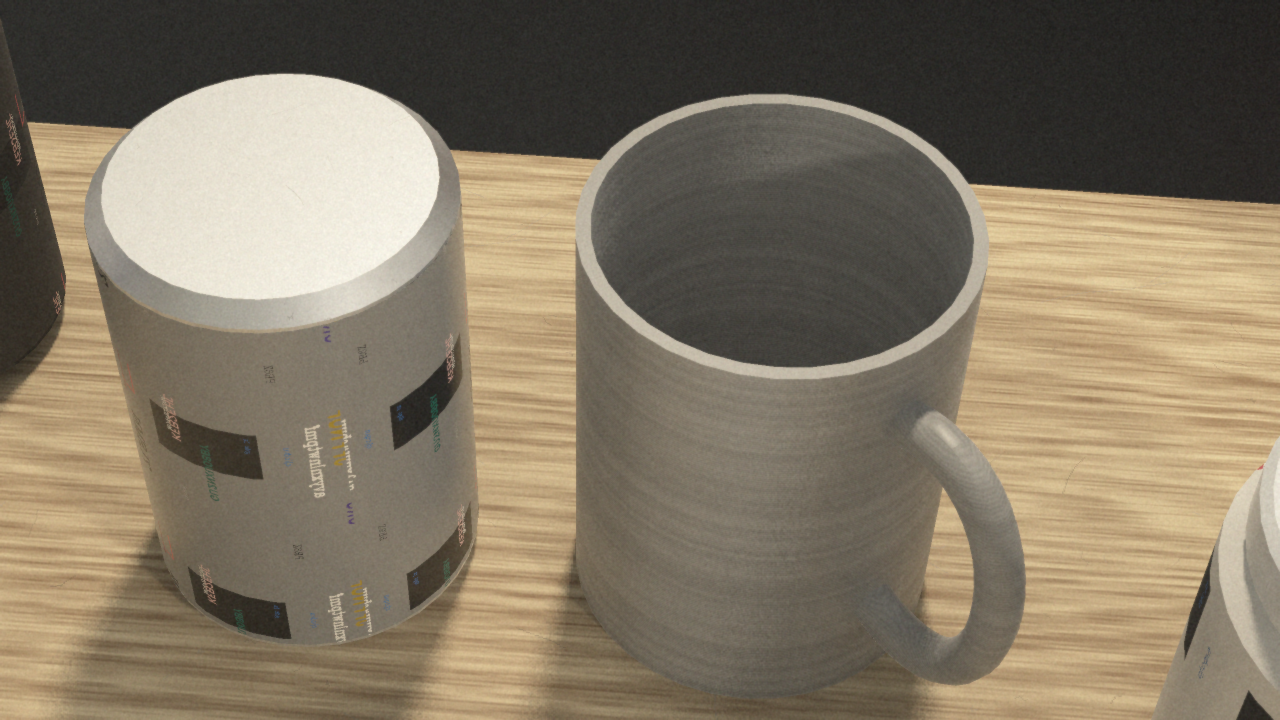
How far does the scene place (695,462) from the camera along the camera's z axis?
40.3cm

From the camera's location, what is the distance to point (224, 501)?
42.4 cm

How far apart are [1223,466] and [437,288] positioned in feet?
0.698

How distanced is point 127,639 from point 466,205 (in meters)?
0.160

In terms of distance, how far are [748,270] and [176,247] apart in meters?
0.137

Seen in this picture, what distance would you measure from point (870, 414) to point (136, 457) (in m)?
0.199

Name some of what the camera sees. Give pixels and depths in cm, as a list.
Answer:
- mug (781, 468): 39.9 cm

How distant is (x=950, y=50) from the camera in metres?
1.606

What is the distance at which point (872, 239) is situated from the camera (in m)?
0.451

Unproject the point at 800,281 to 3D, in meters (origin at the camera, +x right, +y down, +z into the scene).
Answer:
(0.037, -0.018, 0.471)

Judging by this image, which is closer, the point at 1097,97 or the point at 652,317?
the point at 652,317

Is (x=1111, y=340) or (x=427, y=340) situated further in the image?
(x=1111, y=340)

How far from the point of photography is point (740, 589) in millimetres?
428

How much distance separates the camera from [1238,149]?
153.3cm

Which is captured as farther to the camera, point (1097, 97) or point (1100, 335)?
point (1097, 97)

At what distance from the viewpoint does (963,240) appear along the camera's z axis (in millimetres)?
417

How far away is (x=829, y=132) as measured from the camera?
0.437m

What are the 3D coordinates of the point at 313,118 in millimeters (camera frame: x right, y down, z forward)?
(-66, -49, 420)
